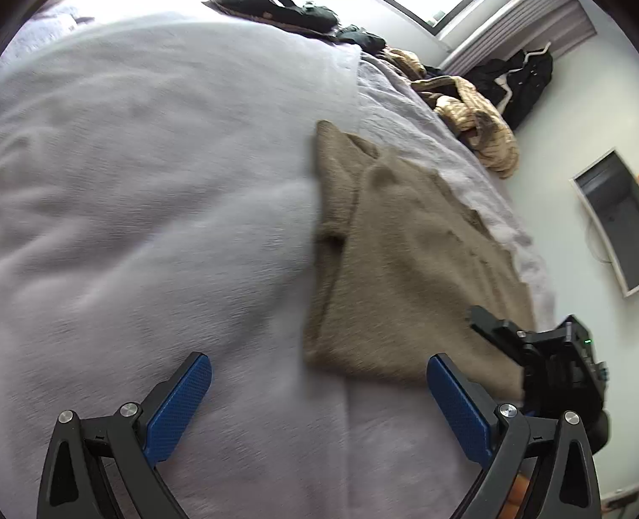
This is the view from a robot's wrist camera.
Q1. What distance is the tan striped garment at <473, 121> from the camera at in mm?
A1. 595 mm

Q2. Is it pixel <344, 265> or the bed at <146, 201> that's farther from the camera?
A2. Pixel <344, 265>

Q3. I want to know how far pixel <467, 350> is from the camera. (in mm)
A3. 210 mm

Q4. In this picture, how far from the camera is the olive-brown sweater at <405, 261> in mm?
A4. 215 mm

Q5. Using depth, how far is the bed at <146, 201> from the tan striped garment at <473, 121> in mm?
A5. 814 mm

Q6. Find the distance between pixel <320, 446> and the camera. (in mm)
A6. 113 mm

